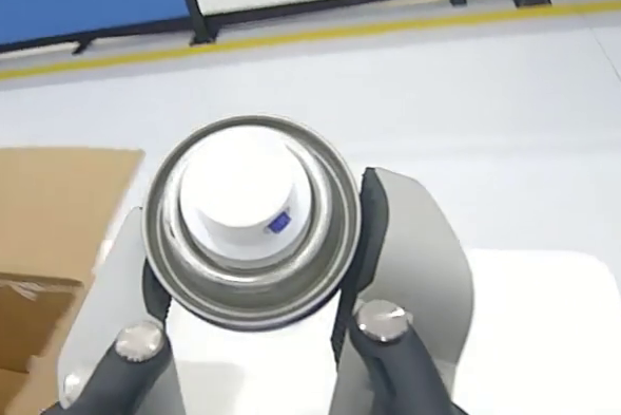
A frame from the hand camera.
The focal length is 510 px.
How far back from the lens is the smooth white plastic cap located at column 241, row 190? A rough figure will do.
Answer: about 9cm
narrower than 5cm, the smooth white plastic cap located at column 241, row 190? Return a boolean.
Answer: true
